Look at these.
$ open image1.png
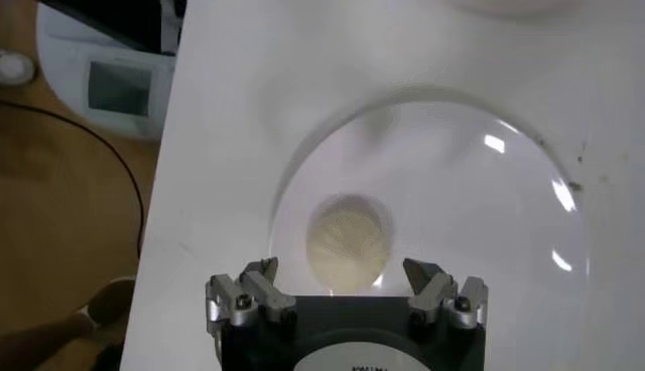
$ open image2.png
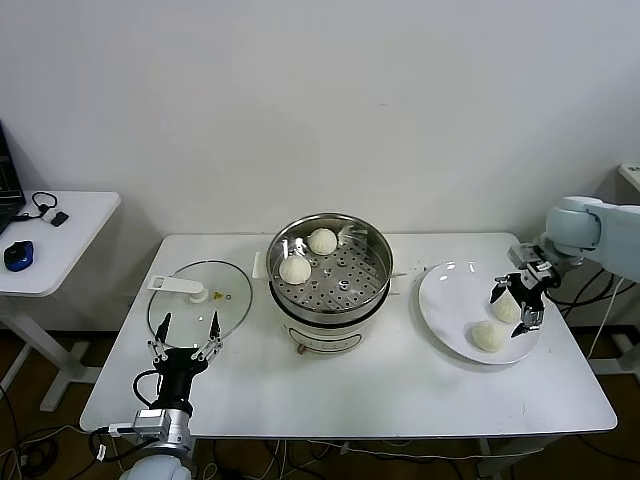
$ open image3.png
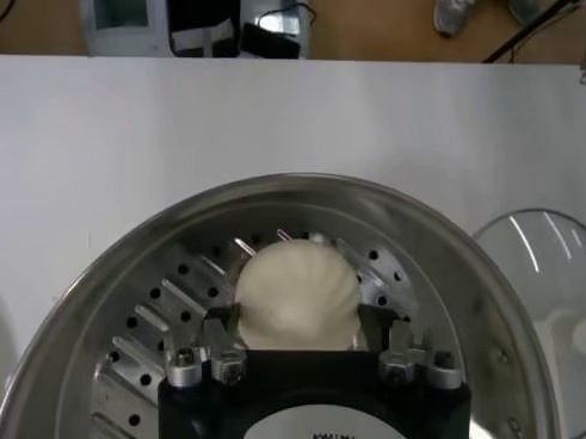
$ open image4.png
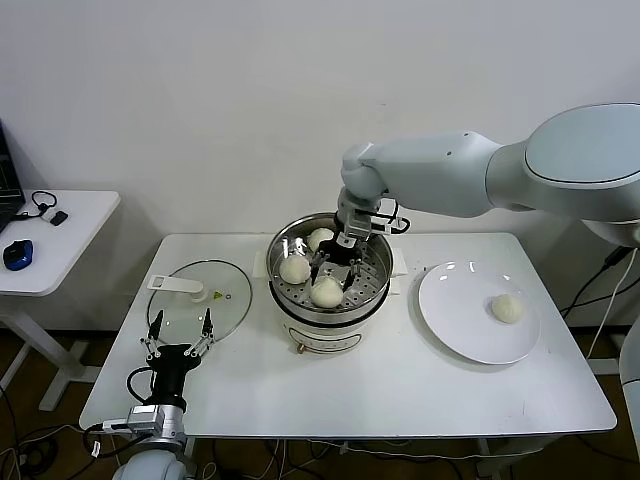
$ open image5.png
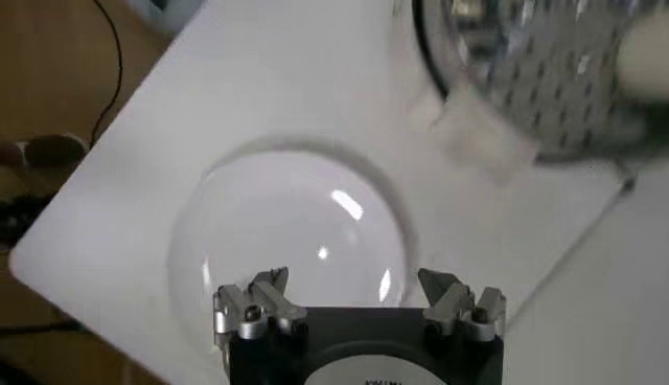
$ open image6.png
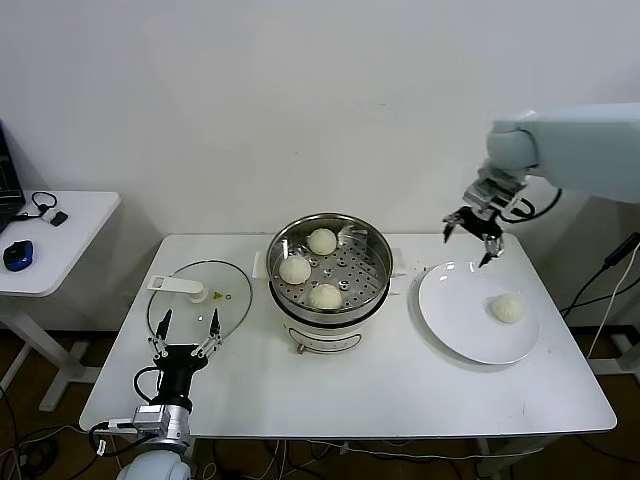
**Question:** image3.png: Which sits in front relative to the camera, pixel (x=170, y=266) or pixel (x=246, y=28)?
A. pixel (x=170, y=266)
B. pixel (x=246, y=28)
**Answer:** A.

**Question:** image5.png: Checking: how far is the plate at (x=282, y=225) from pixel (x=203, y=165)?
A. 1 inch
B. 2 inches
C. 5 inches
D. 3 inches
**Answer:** C.

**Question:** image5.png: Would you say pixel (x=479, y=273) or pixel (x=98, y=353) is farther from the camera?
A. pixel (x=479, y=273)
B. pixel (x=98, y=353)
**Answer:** B.

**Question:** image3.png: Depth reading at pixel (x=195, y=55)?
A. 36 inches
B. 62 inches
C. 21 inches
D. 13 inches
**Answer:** A.

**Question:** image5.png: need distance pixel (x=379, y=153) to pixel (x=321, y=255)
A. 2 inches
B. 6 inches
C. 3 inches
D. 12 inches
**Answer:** B.

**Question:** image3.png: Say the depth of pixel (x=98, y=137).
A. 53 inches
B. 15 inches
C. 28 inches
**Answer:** B.

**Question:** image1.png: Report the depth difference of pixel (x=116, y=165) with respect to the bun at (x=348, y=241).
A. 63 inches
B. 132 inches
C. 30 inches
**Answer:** C.

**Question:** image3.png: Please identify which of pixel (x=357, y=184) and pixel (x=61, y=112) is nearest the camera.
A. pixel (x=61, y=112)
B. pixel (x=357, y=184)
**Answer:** B.

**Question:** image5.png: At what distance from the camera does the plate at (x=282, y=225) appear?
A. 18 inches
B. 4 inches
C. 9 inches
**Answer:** A.

